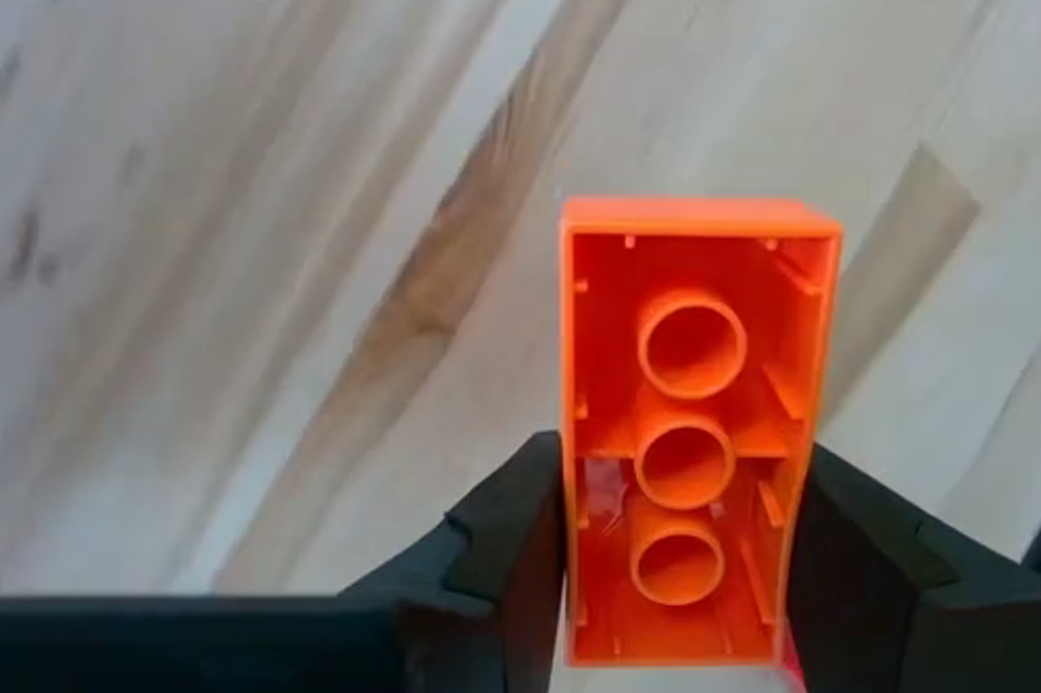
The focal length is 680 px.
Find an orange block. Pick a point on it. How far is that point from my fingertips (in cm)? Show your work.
Where the fingertips would meet: at (669, 469), depth ≈ 11.0 cm
Orange block: at (697, 274), depth ≈ 9.0 cm
Forward = object depth − fingertip depth = 9.0 − 11.0 = -2.0 cm
Right of the fingertips ≈ 0.2 cm
Down from the fingertips ≈ -2.9 cm
Total distance = √(forward² + right² + down²) = √((-2.0)² + 0.2² + (-2.9)²) = 3.5 cm
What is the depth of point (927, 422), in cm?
19.7
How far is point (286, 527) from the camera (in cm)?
13.0
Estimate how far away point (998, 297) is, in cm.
19.8
